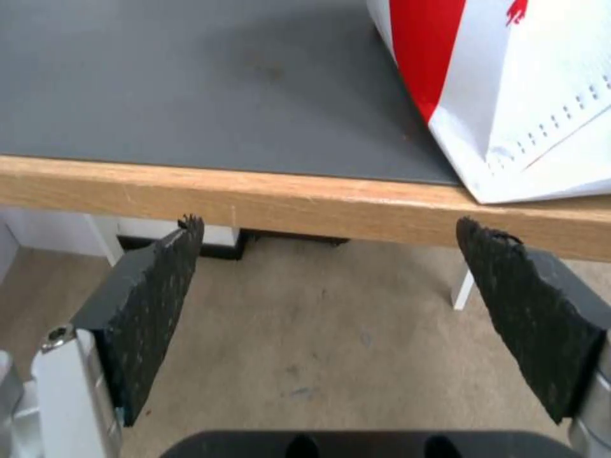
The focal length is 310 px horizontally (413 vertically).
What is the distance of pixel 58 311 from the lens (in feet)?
3.615

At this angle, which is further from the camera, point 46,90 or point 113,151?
point 46,90

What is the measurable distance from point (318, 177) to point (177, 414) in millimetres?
908

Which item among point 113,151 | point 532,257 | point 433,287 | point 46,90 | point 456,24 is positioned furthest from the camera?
point 433,287

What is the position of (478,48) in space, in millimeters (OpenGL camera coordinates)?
(82, 64, -147)

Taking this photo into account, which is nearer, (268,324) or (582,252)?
(582,252)

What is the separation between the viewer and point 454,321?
3.428ft

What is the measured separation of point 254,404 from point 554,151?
90.4 centimetres

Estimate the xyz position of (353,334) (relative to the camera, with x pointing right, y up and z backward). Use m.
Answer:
(0.154, -0.262, -1.014)

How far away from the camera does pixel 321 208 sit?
189 mm

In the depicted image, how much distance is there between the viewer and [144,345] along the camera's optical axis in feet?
0.283

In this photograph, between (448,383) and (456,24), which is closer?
(456,24)

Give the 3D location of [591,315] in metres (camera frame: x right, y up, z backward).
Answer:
(0.069, -0.016, -0.074)

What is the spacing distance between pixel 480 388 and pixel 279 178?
3.210ft

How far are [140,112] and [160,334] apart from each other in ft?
0.670

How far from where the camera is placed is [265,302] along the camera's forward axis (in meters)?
1.087

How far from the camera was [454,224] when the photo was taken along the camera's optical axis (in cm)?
17.6

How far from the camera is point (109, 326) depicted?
7.5 cm

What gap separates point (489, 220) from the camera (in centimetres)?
17.1

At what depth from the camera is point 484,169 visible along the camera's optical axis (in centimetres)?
16.2

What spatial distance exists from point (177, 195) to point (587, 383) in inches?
8.11

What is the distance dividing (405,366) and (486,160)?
0.894 metres

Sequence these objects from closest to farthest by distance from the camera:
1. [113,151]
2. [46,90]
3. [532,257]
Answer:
[532,257]
[113,151]
[46,90]
